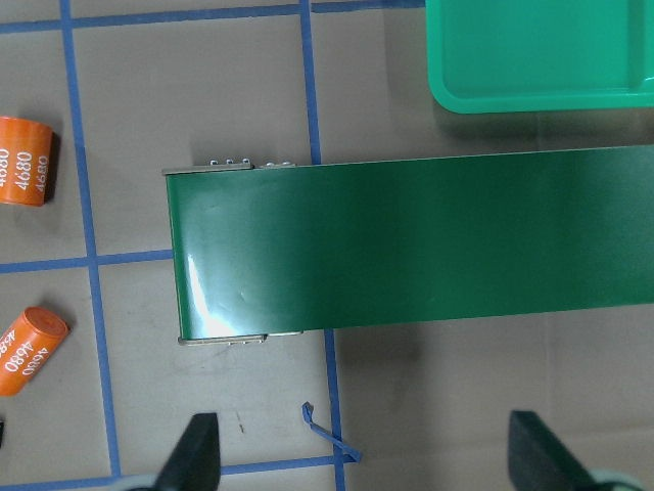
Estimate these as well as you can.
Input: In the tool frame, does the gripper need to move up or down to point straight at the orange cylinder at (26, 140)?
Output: up
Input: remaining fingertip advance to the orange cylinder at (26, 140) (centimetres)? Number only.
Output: 29.6
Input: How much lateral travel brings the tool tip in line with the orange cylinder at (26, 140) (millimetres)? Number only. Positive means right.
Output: -297
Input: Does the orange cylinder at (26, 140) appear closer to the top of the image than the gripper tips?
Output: yes
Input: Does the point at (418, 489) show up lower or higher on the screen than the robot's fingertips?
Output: lower
